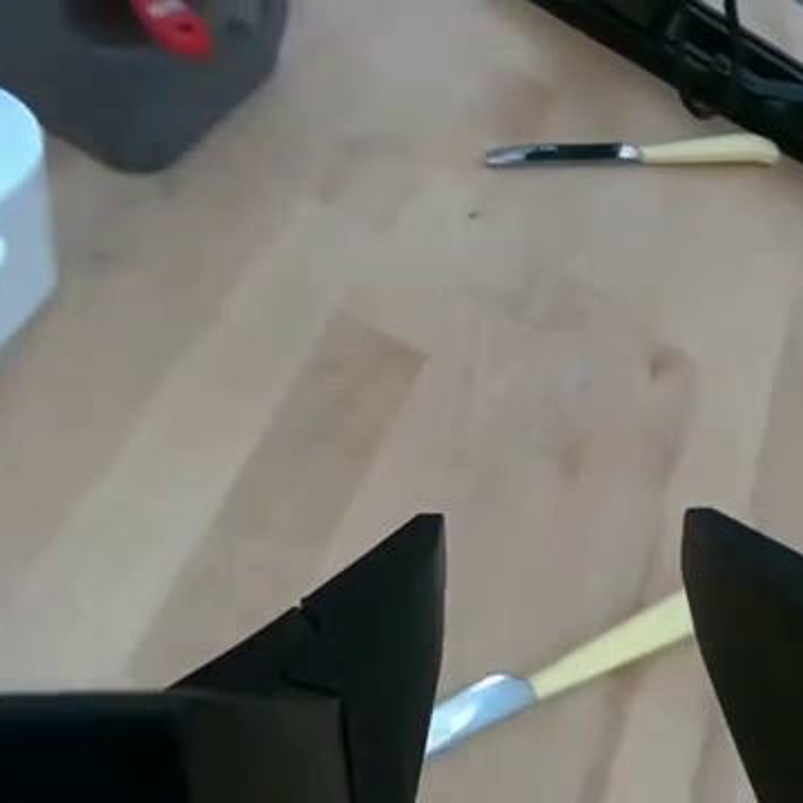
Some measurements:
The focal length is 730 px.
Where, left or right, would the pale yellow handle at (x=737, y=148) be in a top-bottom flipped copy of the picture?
Right
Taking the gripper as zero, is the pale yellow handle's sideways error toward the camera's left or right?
Right
